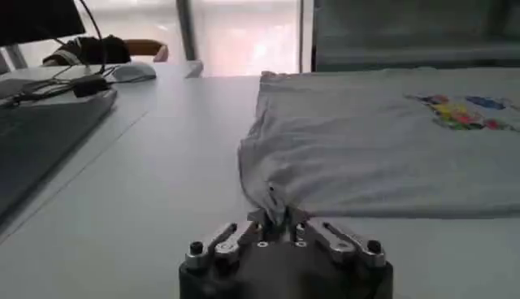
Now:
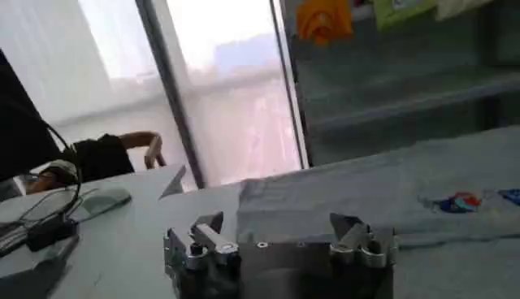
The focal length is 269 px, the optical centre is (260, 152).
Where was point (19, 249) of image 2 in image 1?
[64, 94]
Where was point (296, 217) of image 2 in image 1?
[309, 97]
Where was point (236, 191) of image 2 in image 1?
[256, 80]
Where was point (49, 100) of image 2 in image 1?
out of view
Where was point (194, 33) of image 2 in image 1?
out of view
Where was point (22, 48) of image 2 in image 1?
out of view
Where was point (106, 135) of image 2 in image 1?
[110, 36]
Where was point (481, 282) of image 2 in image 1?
[438, 133]
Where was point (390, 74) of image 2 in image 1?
[403, 25]
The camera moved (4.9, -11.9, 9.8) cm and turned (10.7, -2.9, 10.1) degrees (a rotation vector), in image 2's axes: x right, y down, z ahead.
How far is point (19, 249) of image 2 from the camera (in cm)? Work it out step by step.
Same point in image 1: (64, 94)
Lens distortion: small
Without the rotation = (64, 94) rotated by (-10.7, 2.9, -10.1) degrees = (84, 178)
Disparity in y = 178 - 249 = -71 px
Pixels from centre = 178 - 152 = 26 px
Depth = (focal length * move down - pixels from centre * move ahead) / disparity = (269 * (-11.9) - 26 * 9.8) / (-71) = (-3201.1 - 254.8) / (-71) = -3455.9 / (-71) = 48.7 cm
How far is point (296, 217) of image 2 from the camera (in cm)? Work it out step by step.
Same point in image 1: (309, 97)
Lens distortion: small
Without the rotation = (309, 97) rotated by (-10.7, 2.9, -10.1) degrees = (316, 139)
Disparity in y = 139 - 217 = -78 px
Pixels from centre = 139 - 152 = -13 px
Depth = (focal length * move down - pixels from centre * move ahead) / disparity = (269 * (-11.9) - (-13) * 9.8) / (-78) = (-3201.1 - (-127.4)) / (-78) = -3073.7 / (-78) = 39.4 cm
